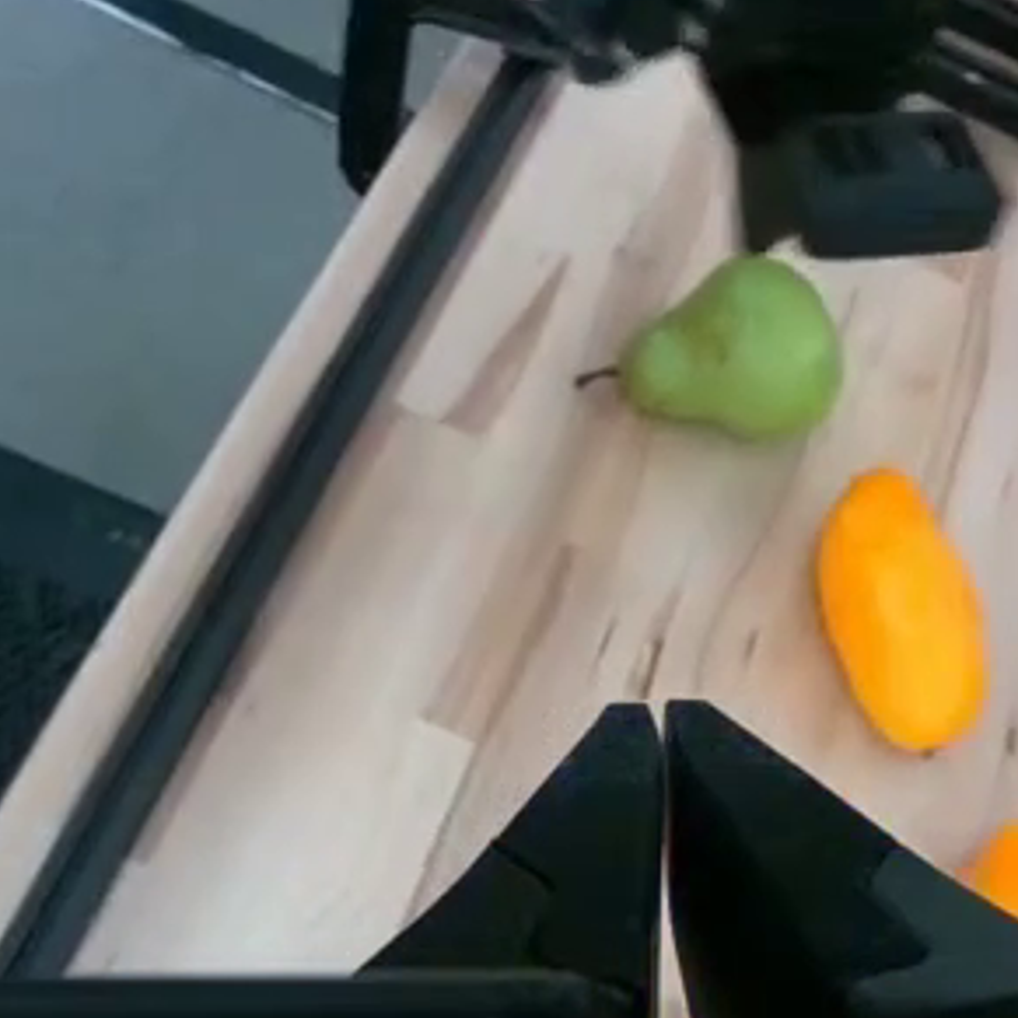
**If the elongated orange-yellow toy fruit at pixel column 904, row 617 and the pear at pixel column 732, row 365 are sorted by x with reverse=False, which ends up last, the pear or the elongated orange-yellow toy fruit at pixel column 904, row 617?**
the elongated orange-yellow toy fruit

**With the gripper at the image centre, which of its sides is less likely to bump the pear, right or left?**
left

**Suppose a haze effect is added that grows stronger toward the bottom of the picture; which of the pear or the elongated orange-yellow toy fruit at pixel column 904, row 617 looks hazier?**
the elongated orange-yellow toy fruit

